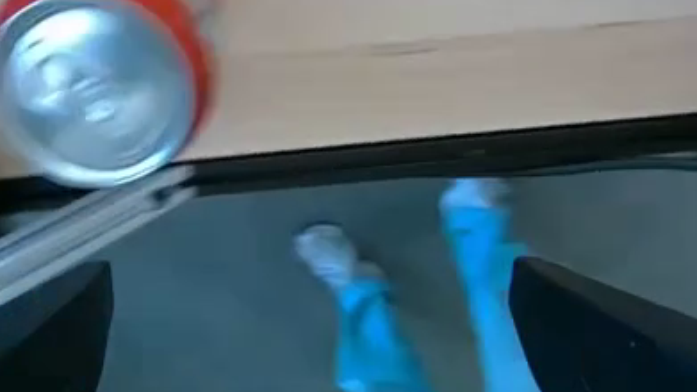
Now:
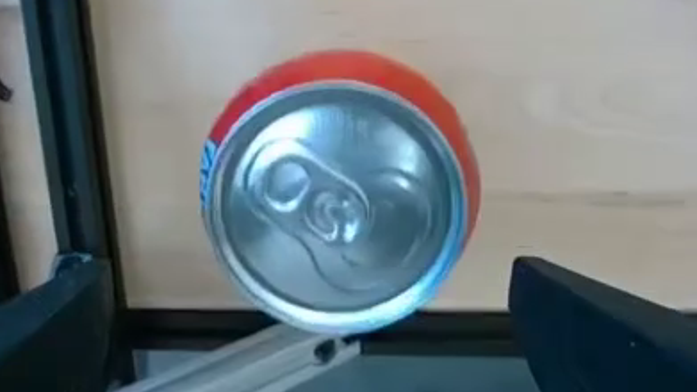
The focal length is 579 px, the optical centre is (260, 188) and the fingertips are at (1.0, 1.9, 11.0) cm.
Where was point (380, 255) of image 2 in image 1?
[135, 125]
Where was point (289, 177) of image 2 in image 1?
[53, 72]
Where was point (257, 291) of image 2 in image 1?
[48, 162]
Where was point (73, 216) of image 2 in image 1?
out of view
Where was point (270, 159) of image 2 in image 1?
[35, 60]
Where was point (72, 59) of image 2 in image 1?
out of view
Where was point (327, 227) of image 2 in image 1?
[88, 108]
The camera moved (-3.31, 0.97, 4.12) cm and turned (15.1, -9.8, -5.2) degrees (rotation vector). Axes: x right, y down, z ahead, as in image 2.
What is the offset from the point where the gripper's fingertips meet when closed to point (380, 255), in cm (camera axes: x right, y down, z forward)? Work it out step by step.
In image 1: (135, 125)
Lens distortion: small
With the camera's turn undone = (135, 125) rotated by (-15.1, 9.8, 5.2) degrees = (235, 272)
Shift in x = 235 - 380 = -145 px
Pixels from centre = 235 - 260 = -25 px
Depth = (focal length · move right - pixels from centre · move ahead) / shift = (579 · (-3.31) - (-25) · 4.12) / (-145) = (-1916.49 - (-103)) / (-145) = -1813.49 / (-145) = 12.5 cm
Right of the camera = (x - centre x) · depth / focal length = (380 - 260) · 12.5 / 579 = 2.6 cm
Down from the camera = (y - centre y) · depth / focal length = (255 - 188) · 12.5 / 579 = 1.4 cm
Offset = (right, down, depth) - fingertips = (2.6, 1.4, 12.5) - (1.0, 1.9, 11.0) = (1.6, -0.5, 1.5) cm
Between the fingers? no
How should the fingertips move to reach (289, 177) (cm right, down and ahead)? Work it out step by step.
In image 1: (53, 72)
Lens distortion: small
With the camera's turn undone = (53, 72) rotated by (-15.1, 9.8, 5.2) degrees = (166, 215)
Shift in x = 166 - 289 = -123 px
Pixels from centre = 166 - 260 = -94 px
Depth = (focal length · move right - pixels from centre · move ahead) / shift = (579 · (-3.31) - (-94) · 4.12) / (-123) = (-1916.49 - (-387.28)) / (-123) = -1529.21 / (-123) = 12.4 cm
Right of the camera = (x - centre x) · depth / focal length = (289 - 260) · 12.4 / 579 = 0.6 cm
Down from the camera = (y - centre y) · depth / focal length = (177 - 188) · 12.4 / 579 = -0.2 cm
Offset = (right, down, depth) - fingertips = (0.6, -0.2, 12.4) - (1.0, 1.9, 11.0) = (-0.4, -2.1, 1.4) cm
Between the fingers? no
